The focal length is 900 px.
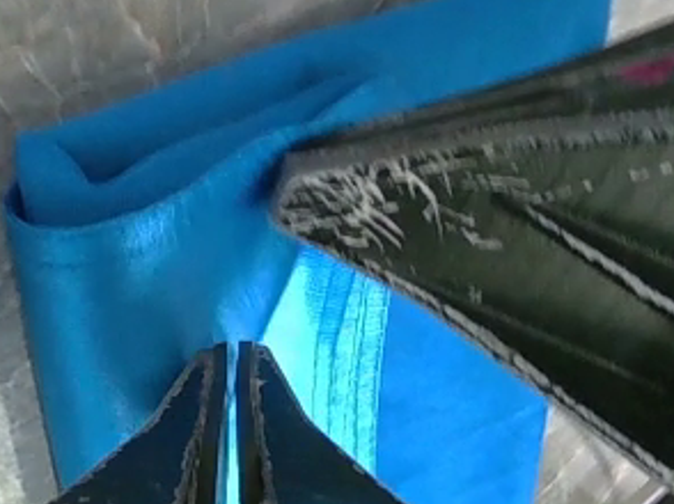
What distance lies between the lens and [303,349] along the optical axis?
196 millimetres

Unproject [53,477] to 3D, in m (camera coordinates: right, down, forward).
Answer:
(-0.055, 0.044, 0.169)

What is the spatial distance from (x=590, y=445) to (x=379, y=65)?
0.270m

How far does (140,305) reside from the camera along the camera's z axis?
13.7 cm

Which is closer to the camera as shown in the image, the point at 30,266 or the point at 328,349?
the point at 30,266

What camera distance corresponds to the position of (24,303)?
0.435ft

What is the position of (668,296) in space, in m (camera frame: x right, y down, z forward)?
(0.047, 0.006, 0.135)

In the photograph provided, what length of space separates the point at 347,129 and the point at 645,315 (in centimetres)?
5.5

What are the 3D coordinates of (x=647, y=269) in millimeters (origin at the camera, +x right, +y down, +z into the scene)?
(45, 3, 136)

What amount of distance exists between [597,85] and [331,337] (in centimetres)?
9.1

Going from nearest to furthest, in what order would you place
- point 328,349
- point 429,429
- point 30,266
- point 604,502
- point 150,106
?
point 30,266 → point 150,106 → point 328,349 → point 429,429 → point 604,502

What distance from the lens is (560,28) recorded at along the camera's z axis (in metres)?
0.207

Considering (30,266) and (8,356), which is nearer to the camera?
(30,266)

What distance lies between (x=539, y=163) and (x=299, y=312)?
69 mm

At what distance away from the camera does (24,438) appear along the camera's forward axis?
159 mm

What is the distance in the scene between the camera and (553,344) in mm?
149

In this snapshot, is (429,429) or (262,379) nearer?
(262,379)

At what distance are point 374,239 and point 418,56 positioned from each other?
50 millimetres

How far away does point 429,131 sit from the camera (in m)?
0.136

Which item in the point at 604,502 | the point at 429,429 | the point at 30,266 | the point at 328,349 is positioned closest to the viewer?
the point at 30,266

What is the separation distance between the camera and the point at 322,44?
0.168 metres

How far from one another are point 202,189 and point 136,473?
0.058 meters

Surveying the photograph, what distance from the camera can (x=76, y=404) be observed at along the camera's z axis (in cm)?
14.0
